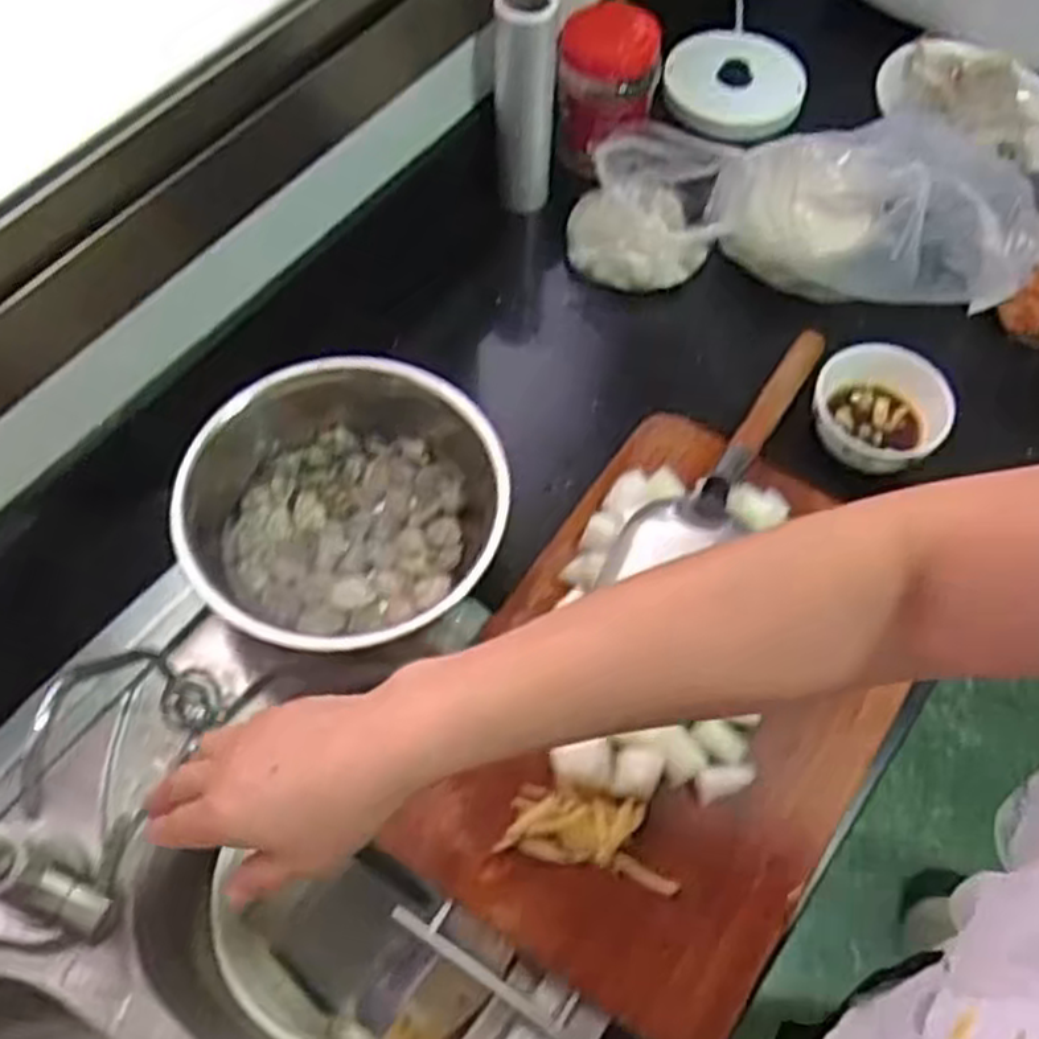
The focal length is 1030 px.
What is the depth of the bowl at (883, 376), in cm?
80.6
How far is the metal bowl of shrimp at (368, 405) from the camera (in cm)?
74.0
